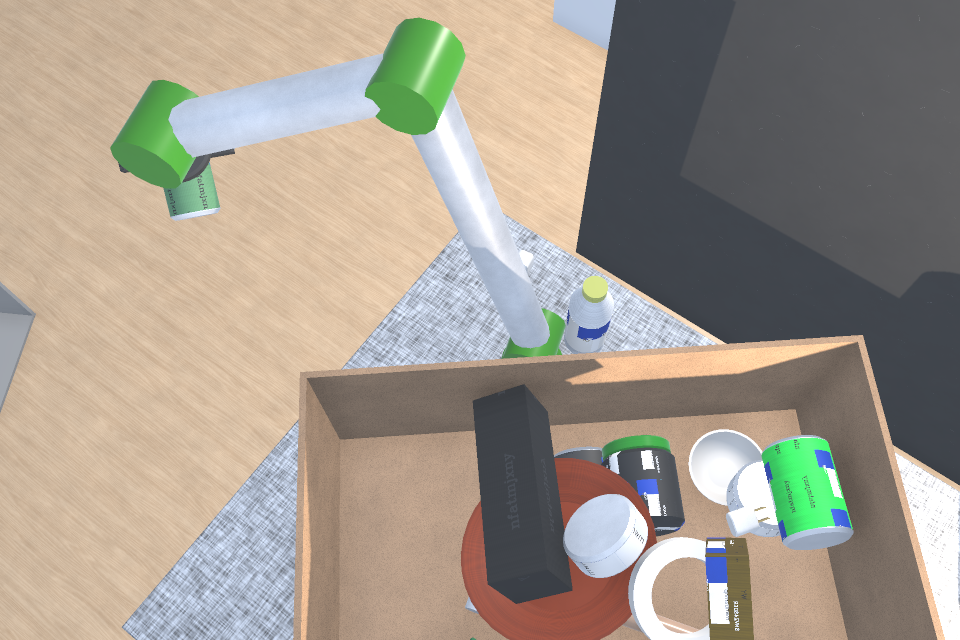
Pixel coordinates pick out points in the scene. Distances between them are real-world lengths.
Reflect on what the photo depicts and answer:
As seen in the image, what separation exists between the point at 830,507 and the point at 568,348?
1.263ft

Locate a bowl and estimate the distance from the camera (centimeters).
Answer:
[720, 461], 110.3 centimeters

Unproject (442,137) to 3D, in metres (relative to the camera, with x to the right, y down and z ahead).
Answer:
(-0.031, -0.150, 0.727)

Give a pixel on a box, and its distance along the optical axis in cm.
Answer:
[519, 497], 90.6 cm

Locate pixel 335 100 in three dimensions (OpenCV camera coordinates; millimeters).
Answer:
(-113, -172, 690)

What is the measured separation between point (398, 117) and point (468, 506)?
1.823ft

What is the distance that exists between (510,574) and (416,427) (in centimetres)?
28.6

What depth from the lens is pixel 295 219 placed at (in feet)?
6.735

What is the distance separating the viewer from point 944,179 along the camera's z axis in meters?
1.191

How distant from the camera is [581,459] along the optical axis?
103.6 centimetres

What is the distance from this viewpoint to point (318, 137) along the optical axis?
2.151 meters

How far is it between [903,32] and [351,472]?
0.860 m

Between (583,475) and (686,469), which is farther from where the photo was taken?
(686,469)

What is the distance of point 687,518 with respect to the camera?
107.7cm

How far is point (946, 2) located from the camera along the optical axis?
3.268 feet

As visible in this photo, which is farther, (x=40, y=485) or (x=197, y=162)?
(x=40, y=485)

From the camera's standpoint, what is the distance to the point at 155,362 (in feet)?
6.255

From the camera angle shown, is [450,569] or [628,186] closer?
[450,569]

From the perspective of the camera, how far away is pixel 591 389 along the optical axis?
1019 millimetres
